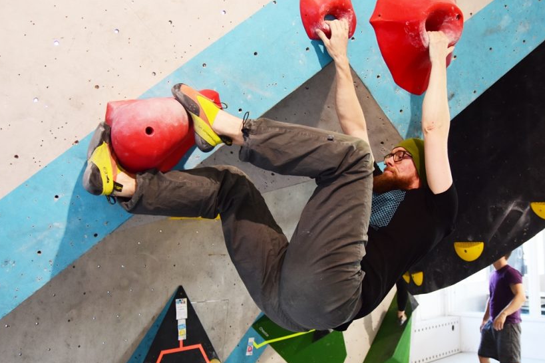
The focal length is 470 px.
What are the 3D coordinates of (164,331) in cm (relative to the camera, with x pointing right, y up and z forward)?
(-57, -79, 242)

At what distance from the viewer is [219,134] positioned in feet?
4.47

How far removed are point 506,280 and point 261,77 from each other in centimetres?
301

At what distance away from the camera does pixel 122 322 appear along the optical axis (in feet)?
7.61

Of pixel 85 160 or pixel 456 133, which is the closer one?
pixel 85 160

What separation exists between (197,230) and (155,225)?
0.27m

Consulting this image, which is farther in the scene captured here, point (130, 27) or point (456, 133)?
point (456, 133)

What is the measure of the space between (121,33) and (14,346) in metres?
1.44

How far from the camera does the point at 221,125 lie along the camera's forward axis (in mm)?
1350

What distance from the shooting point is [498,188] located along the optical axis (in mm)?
2605

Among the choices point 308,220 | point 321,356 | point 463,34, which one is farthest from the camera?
point 321,356

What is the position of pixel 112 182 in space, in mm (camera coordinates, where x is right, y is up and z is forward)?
(-436, -3, 1266)

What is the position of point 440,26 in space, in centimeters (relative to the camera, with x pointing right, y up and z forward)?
(67, 62, 187)

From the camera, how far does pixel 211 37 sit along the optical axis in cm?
162

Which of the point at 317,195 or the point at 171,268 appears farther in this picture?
the point at 171,268

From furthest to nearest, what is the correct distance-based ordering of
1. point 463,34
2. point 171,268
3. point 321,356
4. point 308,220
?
point 321,356, point 171,268, point 463,34, point 308,220

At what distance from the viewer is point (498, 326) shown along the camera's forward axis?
3.69m

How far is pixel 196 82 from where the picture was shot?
1.59 meters

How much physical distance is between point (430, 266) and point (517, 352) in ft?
5.11

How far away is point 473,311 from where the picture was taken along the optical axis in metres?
6.12

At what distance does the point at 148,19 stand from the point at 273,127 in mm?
608

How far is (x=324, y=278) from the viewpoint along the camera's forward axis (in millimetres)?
1279

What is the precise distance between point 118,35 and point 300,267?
0.94 m
